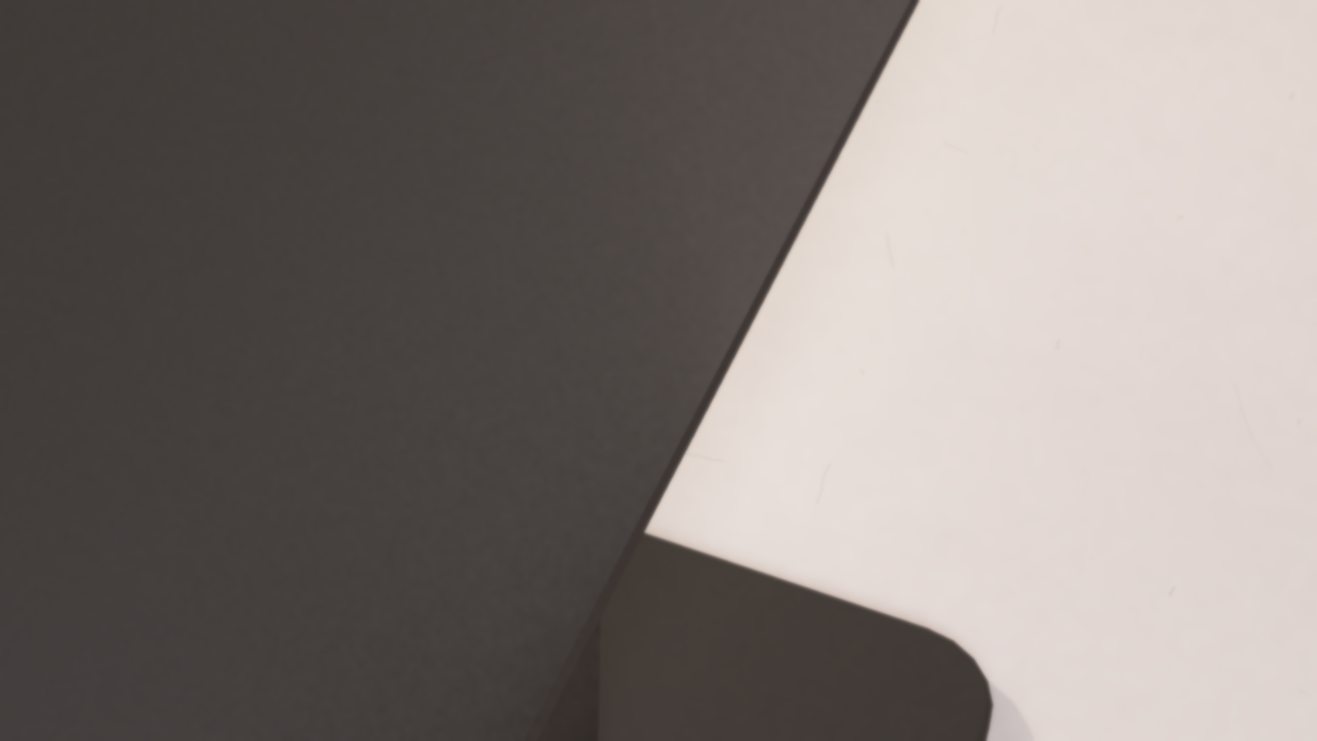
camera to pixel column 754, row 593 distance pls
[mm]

686

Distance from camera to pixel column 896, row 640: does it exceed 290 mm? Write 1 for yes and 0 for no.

1

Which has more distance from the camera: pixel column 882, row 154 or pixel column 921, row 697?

pixel column 882, row 154

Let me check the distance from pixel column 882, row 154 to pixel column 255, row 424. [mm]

523

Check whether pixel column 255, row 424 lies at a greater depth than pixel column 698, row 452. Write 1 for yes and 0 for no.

0

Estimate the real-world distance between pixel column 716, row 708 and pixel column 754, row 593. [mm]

40

